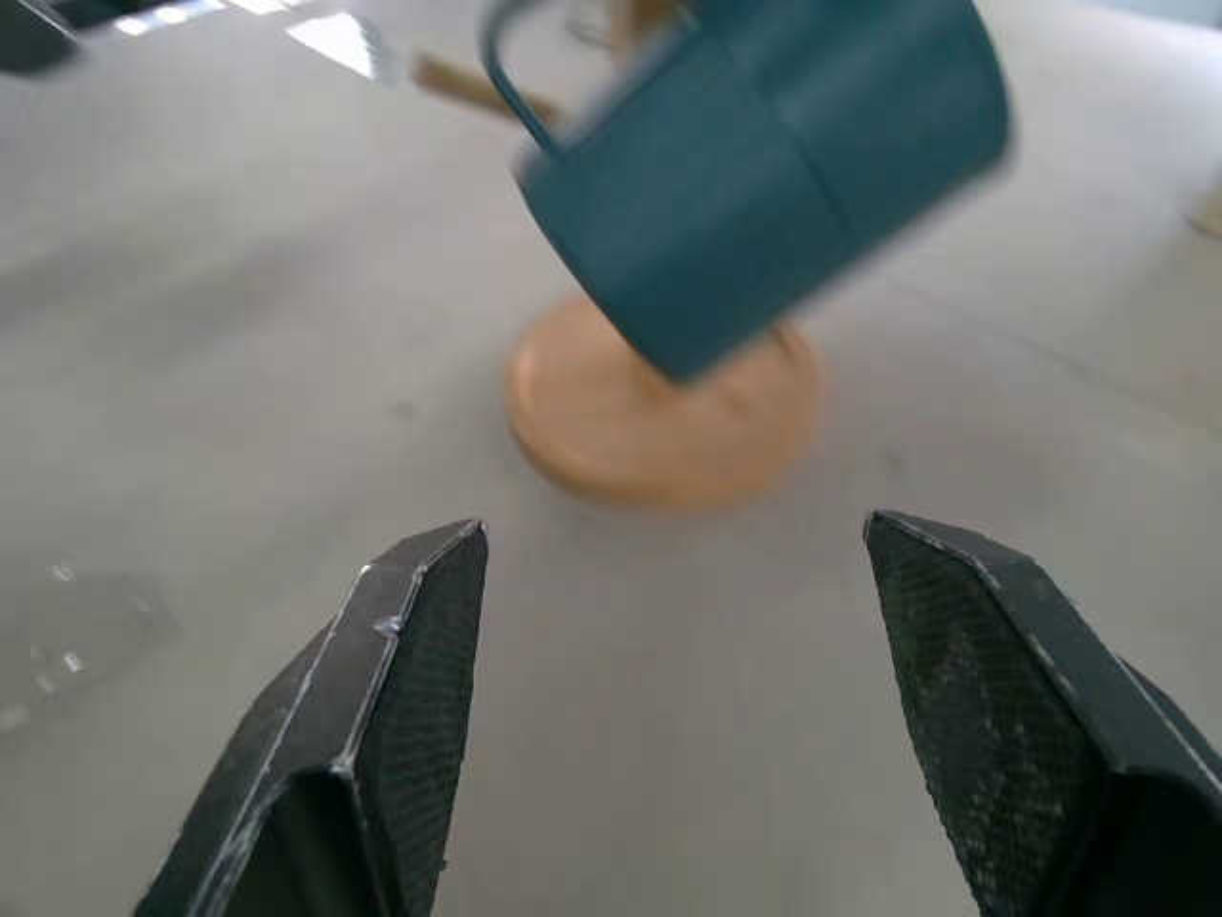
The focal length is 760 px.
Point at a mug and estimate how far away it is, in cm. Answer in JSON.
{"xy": [764, 174], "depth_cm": 17.4}
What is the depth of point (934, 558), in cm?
8.3
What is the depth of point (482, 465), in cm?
29.1
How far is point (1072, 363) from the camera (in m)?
0.299
